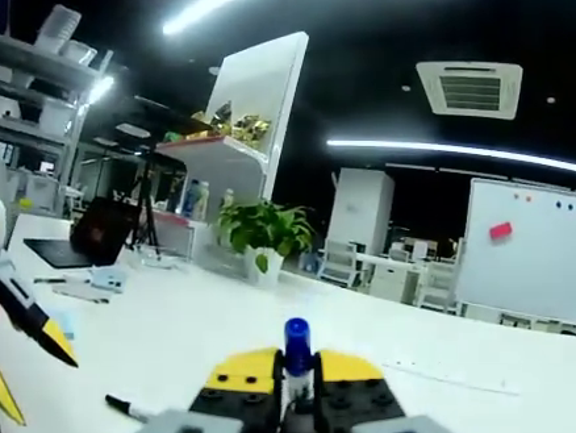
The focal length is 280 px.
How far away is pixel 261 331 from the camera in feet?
1.79

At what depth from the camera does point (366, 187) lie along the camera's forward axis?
5.89 m

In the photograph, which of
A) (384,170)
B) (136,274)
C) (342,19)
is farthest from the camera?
(384,170)

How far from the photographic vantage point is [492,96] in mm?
1871

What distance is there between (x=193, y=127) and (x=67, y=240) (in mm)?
708

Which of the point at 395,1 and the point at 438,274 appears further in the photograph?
the point at 438,274

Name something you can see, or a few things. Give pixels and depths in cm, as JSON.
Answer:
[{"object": "laptop", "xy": [66, 253], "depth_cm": 64.6}, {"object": "black marker", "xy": [132, 407], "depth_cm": 20.0}]

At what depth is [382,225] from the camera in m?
5.92

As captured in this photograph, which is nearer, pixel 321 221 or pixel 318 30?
pixel 318 30

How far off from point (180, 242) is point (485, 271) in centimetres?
134.4

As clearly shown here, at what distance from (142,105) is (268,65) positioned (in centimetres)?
86.5

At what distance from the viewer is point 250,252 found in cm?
98.7

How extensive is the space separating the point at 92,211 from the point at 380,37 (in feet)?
8.16

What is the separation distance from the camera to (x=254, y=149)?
4.473 ft

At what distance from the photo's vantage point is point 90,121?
4.62 m

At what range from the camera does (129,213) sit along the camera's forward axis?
0.80 m

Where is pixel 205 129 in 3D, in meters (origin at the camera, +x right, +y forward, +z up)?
(-0.363, 1.137, 0.379)

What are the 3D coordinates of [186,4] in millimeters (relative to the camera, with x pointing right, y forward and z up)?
(-1047, 2016, 2098)
